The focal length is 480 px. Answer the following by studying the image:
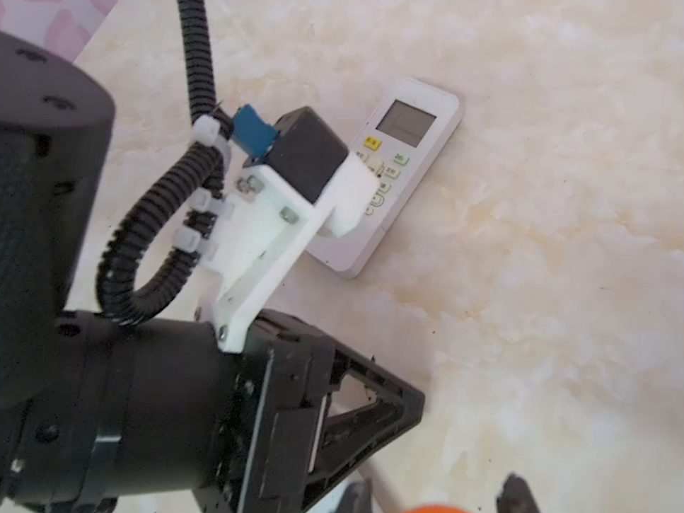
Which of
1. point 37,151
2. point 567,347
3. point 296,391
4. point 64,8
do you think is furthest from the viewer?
point 64,8

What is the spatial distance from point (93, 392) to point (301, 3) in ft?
1.221

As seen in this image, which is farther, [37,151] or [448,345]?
[448,345]

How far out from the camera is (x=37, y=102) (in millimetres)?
117

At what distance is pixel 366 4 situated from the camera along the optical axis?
39.5 cm

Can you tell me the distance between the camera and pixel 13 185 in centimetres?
11.0

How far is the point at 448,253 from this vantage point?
0.909 feet

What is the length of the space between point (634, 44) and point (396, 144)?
6.50 inches

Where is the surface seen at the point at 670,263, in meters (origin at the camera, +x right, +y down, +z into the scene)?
(0.169, 0.004, 0.218)

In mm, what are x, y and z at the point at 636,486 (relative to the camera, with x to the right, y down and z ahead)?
(131, 96, 194)

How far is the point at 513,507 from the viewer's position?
0.266 ft

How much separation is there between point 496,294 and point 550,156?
0.291 ft

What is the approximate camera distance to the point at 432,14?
0.358 meters

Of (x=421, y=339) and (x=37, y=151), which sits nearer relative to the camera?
(x=37, y=151)

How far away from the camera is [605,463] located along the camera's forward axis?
203 millimetres

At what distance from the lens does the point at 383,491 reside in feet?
0.806

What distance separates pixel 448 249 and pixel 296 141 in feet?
0.422

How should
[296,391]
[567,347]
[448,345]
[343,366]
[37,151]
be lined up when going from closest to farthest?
[37,151], [296,391], [343,366], [567,347], [448,345]

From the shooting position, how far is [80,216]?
0.423 ft

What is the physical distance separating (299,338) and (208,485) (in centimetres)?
5.7

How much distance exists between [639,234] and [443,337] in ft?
0.389

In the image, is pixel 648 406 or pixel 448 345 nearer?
pixel 648 406

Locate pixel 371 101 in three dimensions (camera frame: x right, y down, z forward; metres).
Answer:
(0.024, -0.108, 0.351)
